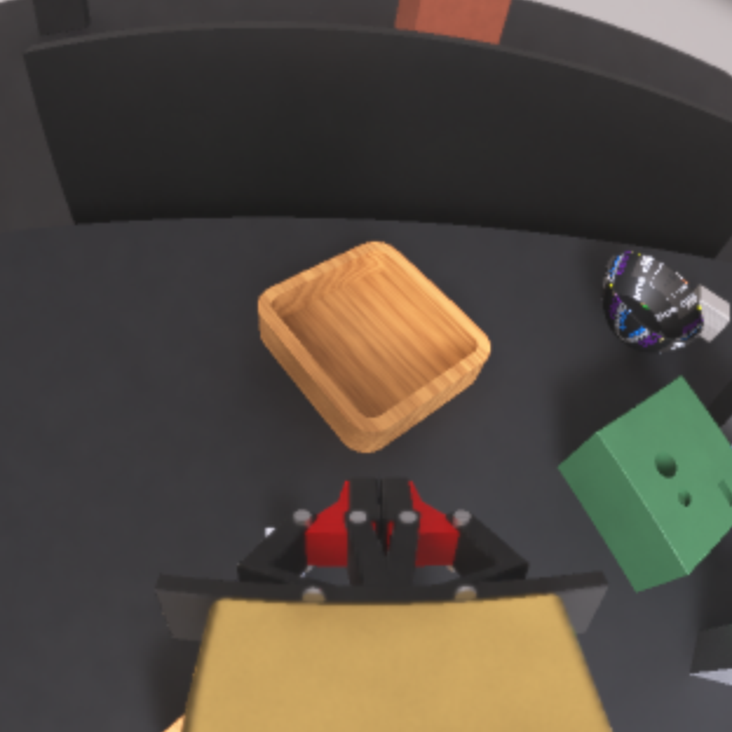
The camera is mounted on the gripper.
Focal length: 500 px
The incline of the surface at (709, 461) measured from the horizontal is 0 deg.
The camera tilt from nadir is 34 deg.
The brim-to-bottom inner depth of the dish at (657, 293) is 35 mm.
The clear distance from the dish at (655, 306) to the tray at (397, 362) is 110 mm.
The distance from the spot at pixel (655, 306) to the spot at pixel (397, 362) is 236 mm.
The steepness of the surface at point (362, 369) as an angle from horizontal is 0 deg.
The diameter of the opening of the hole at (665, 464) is 16 mm.
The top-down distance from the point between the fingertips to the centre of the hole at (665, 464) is 173 mm.
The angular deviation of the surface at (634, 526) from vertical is 0 deg.
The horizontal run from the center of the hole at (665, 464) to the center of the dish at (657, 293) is 153 mm.
